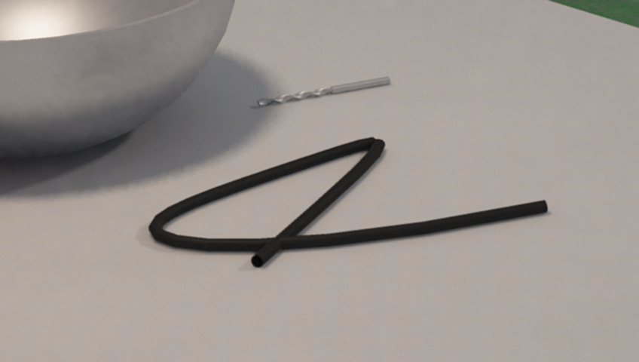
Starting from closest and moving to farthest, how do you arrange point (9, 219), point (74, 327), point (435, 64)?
point (74, 327)
point (9, 219)
point (435, 64)

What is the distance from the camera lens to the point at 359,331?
34.22 inches

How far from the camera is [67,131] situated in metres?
1.003

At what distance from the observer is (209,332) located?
0.874 m

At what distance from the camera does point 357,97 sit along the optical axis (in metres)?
1.091

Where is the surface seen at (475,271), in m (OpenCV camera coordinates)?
(0.058, 0.033, 0.913)

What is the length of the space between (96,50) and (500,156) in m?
0.175

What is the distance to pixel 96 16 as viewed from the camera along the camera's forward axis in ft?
3.705

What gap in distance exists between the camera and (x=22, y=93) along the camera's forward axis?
97.7cm

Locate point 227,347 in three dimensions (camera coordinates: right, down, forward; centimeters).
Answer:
(-3.2, 5.8, 86.2)

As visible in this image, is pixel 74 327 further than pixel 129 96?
No

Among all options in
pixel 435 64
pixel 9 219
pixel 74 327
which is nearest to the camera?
pixel 74 327

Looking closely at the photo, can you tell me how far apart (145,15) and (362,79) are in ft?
0.338

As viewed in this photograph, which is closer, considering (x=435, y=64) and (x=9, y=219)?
(x=9, y=219)

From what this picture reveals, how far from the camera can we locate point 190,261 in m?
0.932

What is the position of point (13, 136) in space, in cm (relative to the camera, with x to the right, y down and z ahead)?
(-12.4, -1.8, 100.0)

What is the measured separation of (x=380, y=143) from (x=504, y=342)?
0.611 ft

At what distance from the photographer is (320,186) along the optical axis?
99.6 cm

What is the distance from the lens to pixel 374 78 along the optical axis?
43.39 inches

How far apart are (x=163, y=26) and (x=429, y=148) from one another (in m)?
0.126

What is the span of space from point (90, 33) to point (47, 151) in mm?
73

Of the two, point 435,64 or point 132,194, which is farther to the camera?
point 435,64

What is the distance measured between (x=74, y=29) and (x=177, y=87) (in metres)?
0.123
